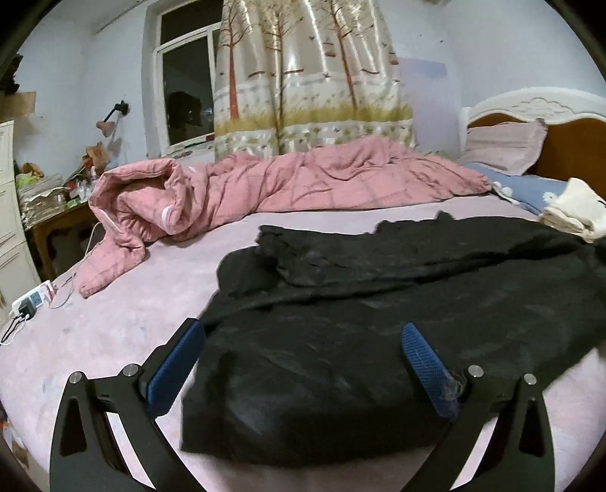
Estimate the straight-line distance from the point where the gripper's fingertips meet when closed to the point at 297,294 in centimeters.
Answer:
4.8

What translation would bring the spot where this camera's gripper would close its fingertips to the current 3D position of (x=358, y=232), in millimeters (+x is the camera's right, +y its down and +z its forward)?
(116, -76, 337)

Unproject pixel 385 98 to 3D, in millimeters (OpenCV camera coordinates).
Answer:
(482, -893, 1065)

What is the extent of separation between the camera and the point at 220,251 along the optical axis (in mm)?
468

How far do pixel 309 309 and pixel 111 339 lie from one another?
0.27 metres

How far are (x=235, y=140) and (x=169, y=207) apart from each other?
0.84m

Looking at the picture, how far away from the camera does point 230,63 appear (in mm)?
953

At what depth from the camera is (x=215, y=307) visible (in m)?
0.18

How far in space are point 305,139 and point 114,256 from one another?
1.10 m

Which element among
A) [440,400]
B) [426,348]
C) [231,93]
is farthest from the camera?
[231,93]

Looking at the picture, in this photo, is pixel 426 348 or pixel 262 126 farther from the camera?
pixel 262 126

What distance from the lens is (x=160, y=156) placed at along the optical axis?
55.28 inches

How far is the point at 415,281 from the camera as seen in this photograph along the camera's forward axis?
19.0 centimetres

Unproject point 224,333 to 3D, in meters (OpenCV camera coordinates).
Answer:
(-0.054, 0.057, 0.150)

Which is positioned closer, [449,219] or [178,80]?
[449,219]

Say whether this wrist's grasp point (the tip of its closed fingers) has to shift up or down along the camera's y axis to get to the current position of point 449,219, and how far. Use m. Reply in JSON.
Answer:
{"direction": "up", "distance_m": 0.096}

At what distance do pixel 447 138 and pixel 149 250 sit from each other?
173.4 cm

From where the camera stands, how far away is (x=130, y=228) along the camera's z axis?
1.677 feet

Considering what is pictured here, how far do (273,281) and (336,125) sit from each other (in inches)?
45.85

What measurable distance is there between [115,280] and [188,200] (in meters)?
0.27

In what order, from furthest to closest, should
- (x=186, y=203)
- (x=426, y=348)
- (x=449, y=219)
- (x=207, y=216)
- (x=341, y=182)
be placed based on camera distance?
(x=341, y=182)
(x=207, y=216)
(x=186, y=203)
(x=449, y=219)
(x=426, y=348)

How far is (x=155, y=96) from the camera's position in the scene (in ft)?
3.96

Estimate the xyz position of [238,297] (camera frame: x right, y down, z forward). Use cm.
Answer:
(-5.4, 3.8, 19.2)

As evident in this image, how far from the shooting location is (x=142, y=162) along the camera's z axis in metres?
0.45

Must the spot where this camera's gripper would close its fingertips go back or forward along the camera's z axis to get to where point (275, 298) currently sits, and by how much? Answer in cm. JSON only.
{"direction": "forward", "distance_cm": 4.7}

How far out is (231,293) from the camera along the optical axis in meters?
0.20

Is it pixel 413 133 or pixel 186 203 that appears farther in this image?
pixel 413 133
